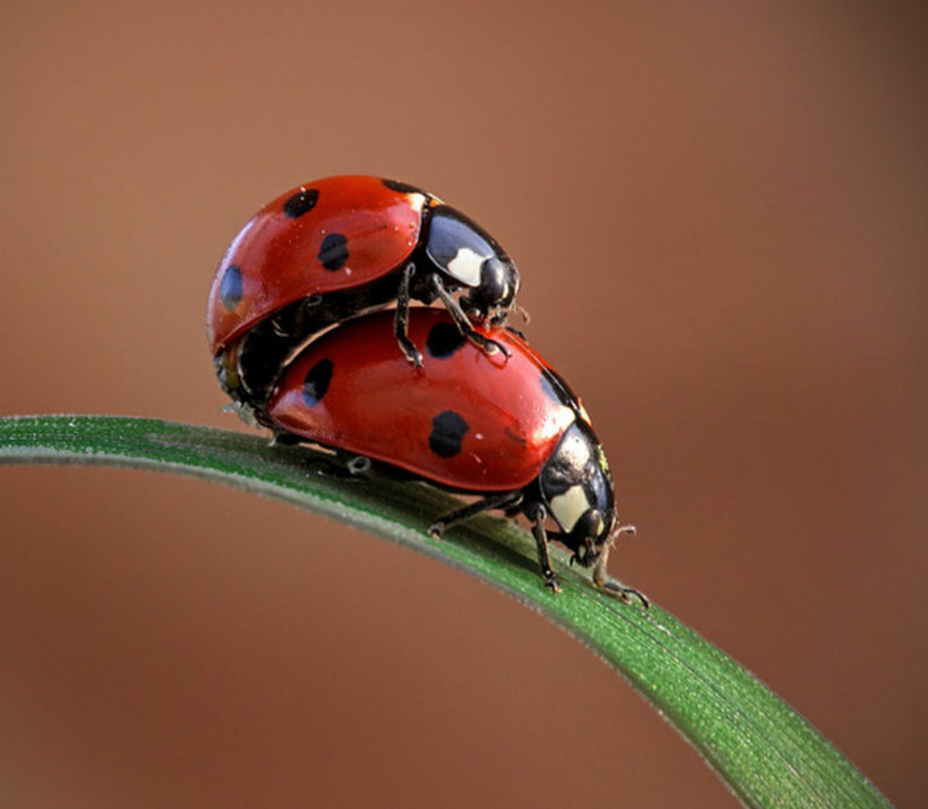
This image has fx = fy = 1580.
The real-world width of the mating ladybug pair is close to 0.5 cm.
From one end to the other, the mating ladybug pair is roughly 1.1 cm.
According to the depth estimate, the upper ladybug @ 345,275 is 3.1 cm from the camera.
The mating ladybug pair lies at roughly 3.0 cm from the camera.
